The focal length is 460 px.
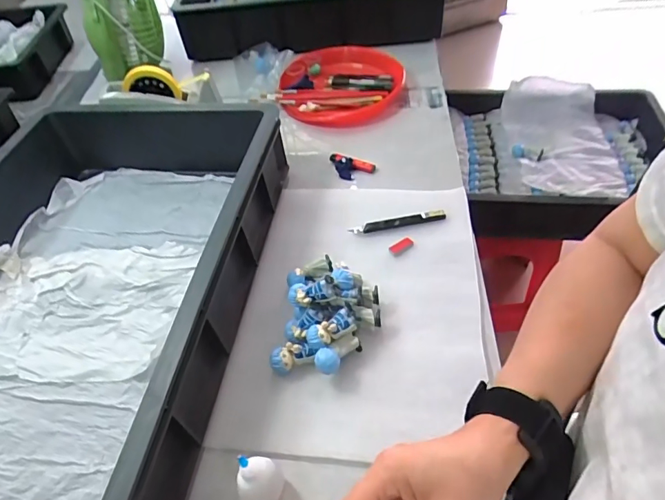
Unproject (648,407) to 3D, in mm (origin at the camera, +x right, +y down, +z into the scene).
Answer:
(154, 77, 223)

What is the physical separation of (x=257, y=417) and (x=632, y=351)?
0.374 m

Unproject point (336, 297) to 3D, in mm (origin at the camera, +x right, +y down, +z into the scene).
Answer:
(5, 55, 527)

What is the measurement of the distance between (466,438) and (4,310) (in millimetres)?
620

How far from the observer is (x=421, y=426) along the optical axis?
0.475 m

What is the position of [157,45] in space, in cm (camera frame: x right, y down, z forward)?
(-36.6, -42.7, 95.9)

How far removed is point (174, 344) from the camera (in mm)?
434

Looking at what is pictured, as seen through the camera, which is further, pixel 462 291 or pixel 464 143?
pixel 464 143

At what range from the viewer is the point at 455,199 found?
2.207 feet

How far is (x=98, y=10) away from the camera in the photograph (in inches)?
32.15

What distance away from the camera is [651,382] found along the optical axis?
0.736 ft

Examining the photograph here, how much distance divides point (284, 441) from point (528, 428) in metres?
0.270

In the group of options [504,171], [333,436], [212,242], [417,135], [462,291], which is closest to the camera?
[333,436]

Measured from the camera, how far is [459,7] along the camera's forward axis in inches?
86.07

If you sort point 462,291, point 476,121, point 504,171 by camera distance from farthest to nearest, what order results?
point 476,121 → point 504,171 → point 462,291

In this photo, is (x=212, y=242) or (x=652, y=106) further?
(x=652, y=106)

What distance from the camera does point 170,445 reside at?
1.462ft

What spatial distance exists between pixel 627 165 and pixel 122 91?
1013mm

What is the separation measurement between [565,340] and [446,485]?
0.131 meters

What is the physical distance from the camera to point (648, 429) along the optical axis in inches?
8.74

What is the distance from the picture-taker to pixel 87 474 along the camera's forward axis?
0.468 meters

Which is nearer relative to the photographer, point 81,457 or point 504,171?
point 81,457

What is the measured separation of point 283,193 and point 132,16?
52.5 cm
